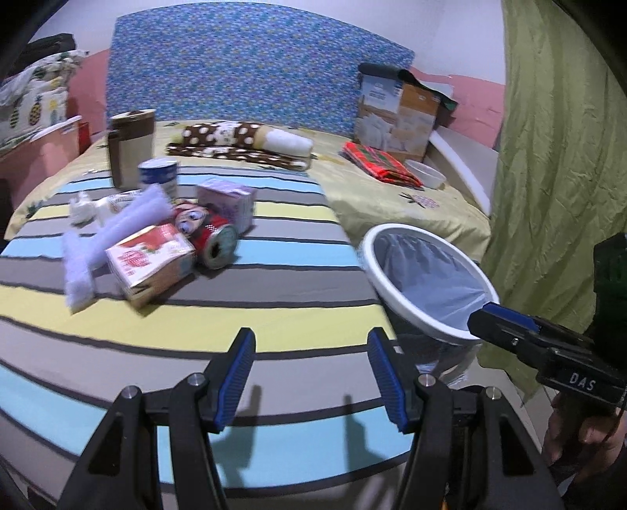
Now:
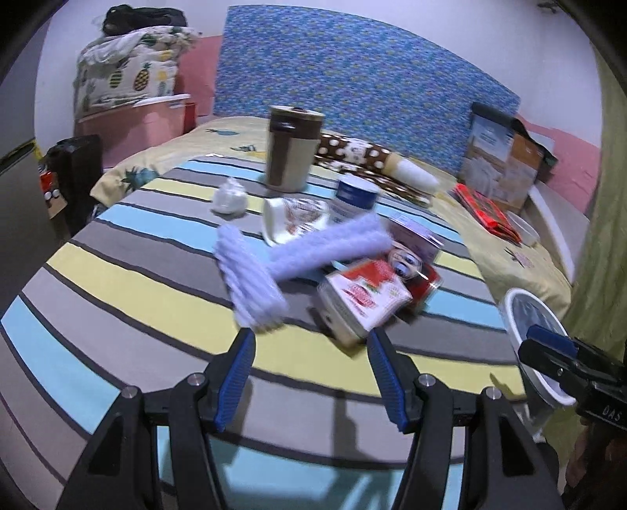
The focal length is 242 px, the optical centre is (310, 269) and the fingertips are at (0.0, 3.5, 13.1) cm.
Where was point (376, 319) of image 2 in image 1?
[146, 276]
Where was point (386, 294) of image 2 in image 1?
[164, 253]
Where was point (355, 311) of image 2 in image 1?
[124, 272]
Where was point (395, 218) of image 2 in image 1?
[202, 183]
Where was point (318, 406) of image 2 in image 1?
[111, 360]
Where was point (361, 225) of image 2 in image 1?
[143, 199]
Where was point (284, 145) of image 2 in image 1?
[116, 150]
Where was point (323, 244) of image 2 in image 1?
[115, 224]
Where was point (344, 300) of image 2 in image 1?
[118, 266]
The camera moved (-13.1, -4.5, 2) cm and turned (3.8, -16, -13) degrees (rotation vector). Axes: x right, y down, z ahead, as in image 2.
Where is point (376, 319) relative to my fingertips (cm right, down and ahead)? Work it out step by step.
Same point in image 1: (146, 276)
Lens distortion: too large to triangulate
Depth ≈ 17.1 cm
Right of the camera ≈ 4.9 cm
Down from the camera ≈ 3.7 cm
Offset = (right, down, depth) − fingertips = (4.9, 3.7, 17.1) − (0.0, 3.5, 13.1) = (4.9, 0.2, 4.0) cm
Between the fingers? no
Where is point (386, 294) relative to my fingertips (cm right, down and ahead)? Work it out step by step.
Same point in image 1: (164, 253)
Lens distortion: too large to triangulate
Depth ≈ 19.5 cm
Right of the camera ≈ 6.3 cm
Down from the camera ≈ 2.1 cm
Offset = (right, down, depth) − fingertips = (6.3, 2.1, 19.5) − (0.0, 3.5, 13.1) = (6.3, -1.4, 6.4) cm
Between the fingers? no
